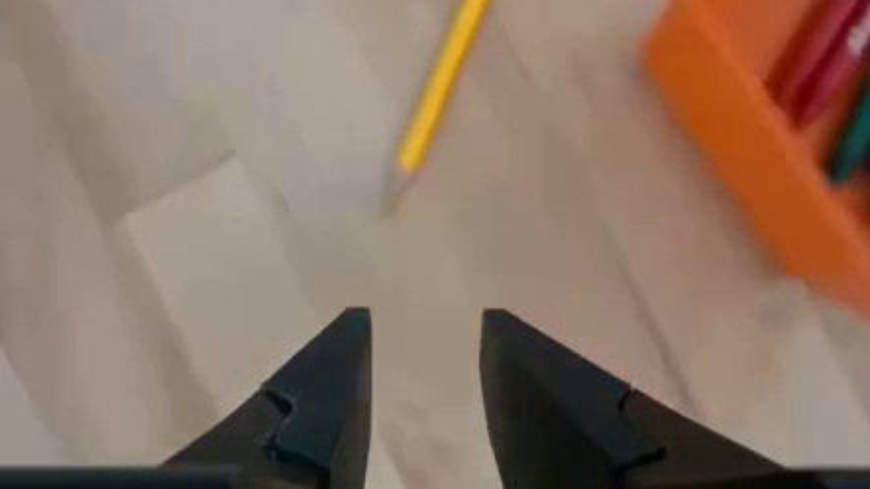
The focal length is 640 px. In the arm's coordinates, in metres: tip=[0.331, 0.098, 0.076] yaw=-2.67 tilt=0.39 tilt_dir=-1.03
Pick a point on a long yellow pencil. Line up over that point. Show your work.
Long yellow pencil: pixel (431, 108)
Spot straight below the gripper: (416, 293)
Offset right in the image ≈ 0.004 m
Offset up in the image ≈ 0.055 m
Image right, in the arm's axes = (cos(yaw), sin(yaw)) = (cos(-2.67), sin(-2.67)) = (-0.891, -0.454)
Image up, in the arm's axes = (-sin(yaw), cos(yaw)) = (0.454, -0.891)
Move = offset right × image right + offset up × image up = 0.004 × (-0.891, -0.454) + 0.055 × (0.454, -0.891) = (0.021, -0.051) m
Goal = tip + move = (0.331, 0.098) + (0.021, -0.051) = (0.352, 0.047) m
Distance to move = √(0.021² + (-0.051)²) = 0.055 m
Lined up already (within 0.02 m)? 0.055 ≥ 0.02, so no
